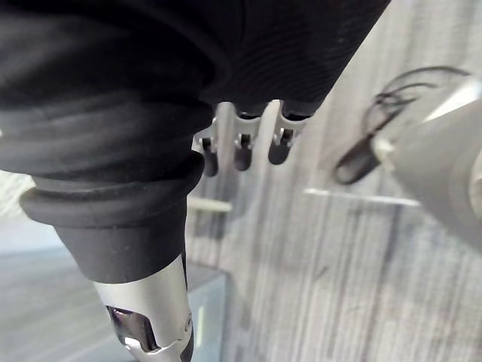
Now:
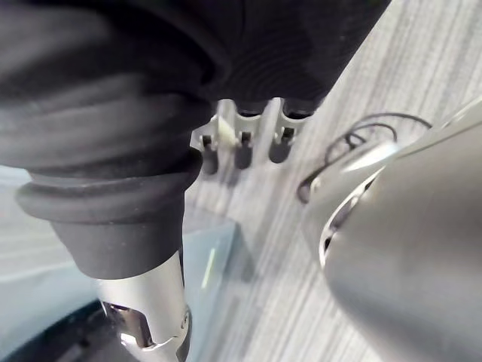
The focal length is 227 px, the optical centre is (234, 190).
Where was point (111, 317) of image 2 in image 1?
on the gripper
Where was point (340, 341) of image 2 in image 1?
out of view
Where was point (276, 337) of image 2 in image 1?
out of view
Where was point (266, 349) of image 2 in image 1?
out of view
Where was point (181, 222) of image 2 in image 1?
on the gripper
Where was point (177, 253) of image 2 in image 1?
on the gripper
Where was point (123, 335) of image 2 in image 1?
on the gripper
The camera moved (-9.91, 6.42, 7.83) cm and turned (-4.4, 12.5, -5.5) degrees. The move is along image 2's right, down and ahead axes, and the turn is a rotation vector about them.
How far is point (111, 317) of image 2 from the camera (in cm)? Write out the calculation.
Match in image 1: it moves with the camera, so can't triangulate
Estimated depth ≈ 7.7 cm
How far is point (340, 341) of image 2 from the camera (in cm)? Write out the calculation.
Match in image 1: out of view, so can't triangulate
Estimated depth ≈ 56.5 cm
